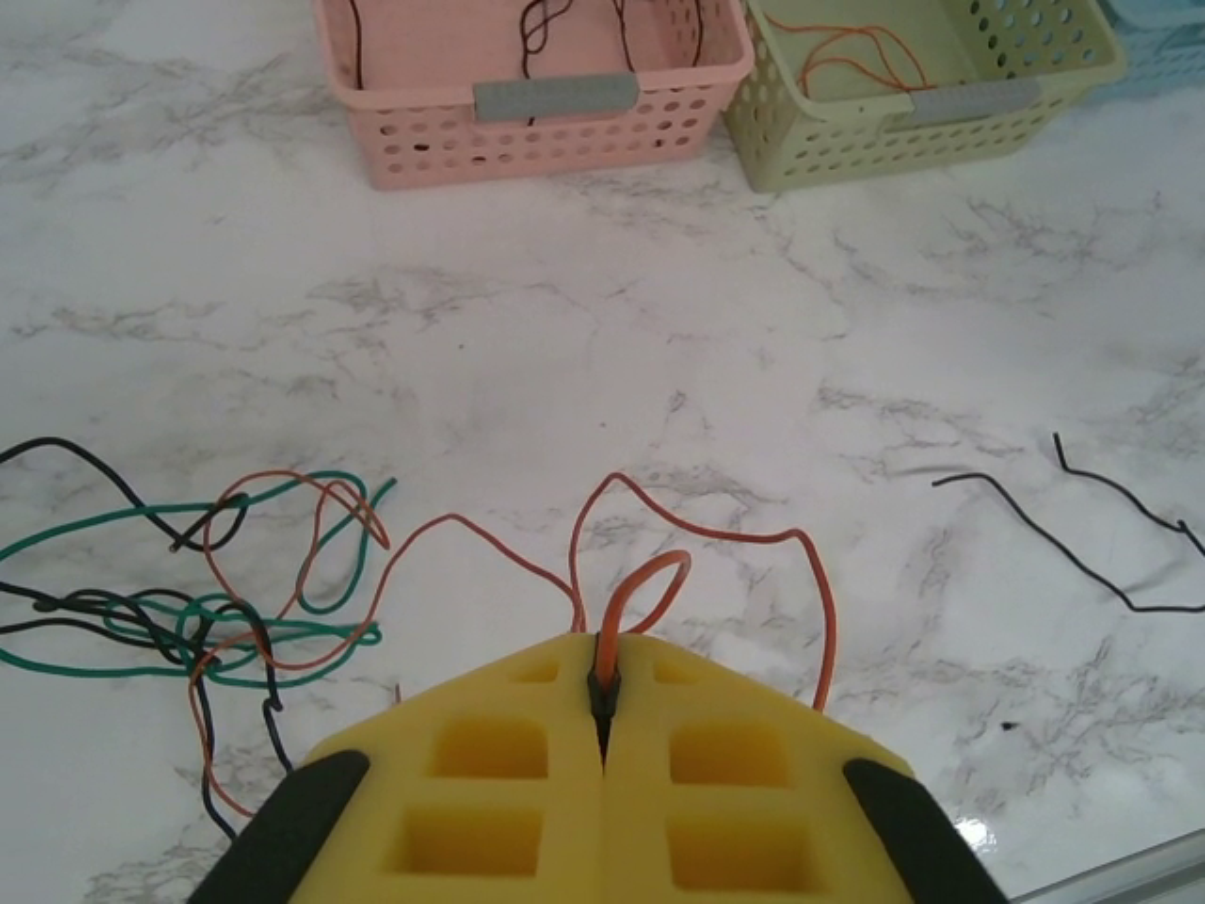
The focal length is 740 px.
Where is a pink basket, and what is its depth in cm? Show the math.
Pixel: (445, 112)
Opposite edges: (336, 95), (731, 95)
Size in pixels = 731 − 336 = 395 px
True size ≈ 19.8 cm
Distance = focal length × true size ÷ size in pixels = 740 × 19.8 ÷ 395 = 37.1 cm
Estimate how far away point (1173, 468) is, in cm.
42.9
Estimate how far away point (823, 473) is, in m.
0.396
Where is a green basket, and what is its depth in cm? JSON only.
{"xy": [906, 130], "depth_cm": 41.0}
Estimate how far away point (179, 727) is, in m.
0.317
